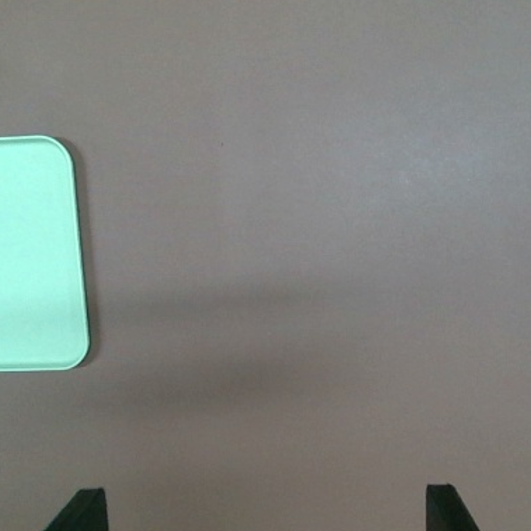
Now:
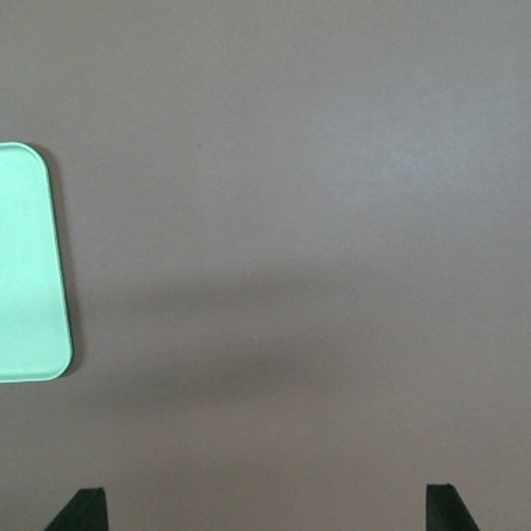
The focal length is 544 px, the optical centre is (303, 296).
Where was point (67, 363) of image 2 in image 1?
[83, 354]
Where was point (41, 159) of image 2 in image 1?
[67, 152]
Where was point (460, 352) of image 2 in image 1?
[470, 355]
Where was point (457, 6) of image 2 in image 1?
[477, 18]
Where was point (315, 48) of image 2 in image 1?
[339, 54]
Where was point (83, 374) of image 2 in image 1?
[98, 366]
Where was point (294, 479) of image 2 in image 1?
[303, 476]
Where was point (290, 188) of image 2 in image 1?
[310, 189]
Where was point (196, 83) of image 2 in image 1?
[222, 84]
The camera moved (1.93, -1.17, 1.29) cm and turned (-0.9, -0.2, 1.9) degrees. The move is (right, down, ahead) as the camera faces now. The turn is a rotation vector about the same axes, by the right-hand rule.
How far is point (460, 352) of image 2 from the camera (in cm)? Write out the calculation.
Same point in image 1: (470, 355)
Lens distortion: small
Corrected for the turn = (470, 355) rotated by (0.9, 0.2, -1.9) degrees = (474, 341)
Shift in x = 474 − 460 = 14 px
Pixels from centre = 474 − 303 = 171 px
Depth = (focal length × move right − pixels from centre × move ahead) / shift = (544 × 1.93 − 171 × 1.29) / 14 = (1049.92 − 220.59) / 14 = 829.33 / 14 = 59.2 cm
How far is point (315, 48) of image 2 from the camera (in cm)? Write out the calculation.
Same point in image 1: (339, 54)
Lens distortion: small
Corrected for the turn = (339, 54) rotated by (0.9, 0.2, -1.9) degrees = (333, 43)
Shift in x = 333 − 315 = 18 px
Pixels from centre = 333 − 303 = 30 px
Depth = (focal length × move right − pixels from centre × move ahead) / shift = (544 × 1.93 − 30 × 1.29) / 18 = (1049.92 − 38.7) / 18 = 1011.22 / 18 = 56.2 cm
